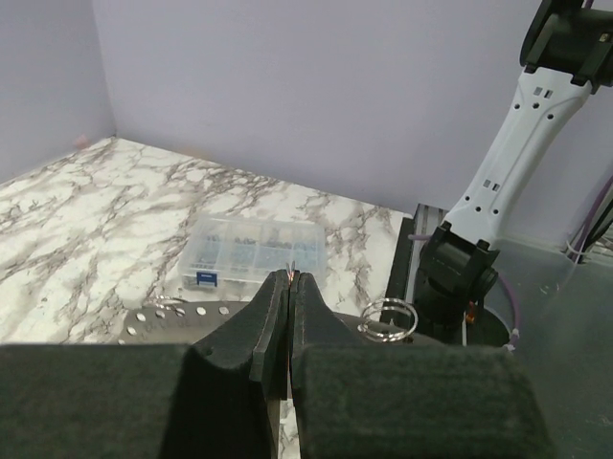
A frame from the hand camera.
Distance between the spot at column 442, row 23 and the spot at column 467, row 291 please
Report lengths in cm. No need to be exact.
~44cm

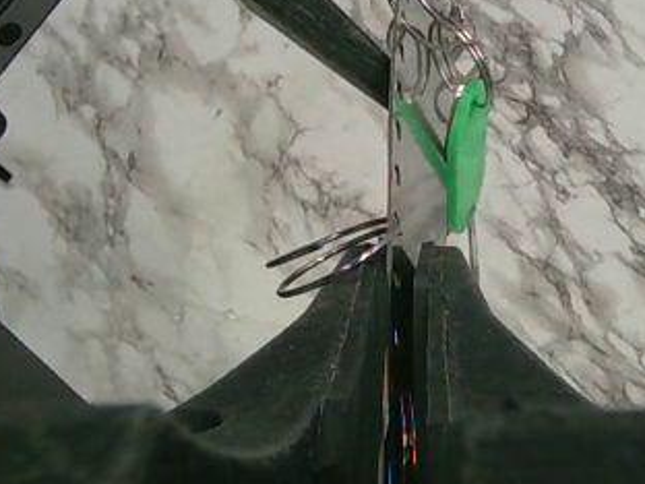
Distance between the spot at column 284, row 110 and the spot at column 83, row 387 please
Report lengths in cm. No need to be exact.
~23cm

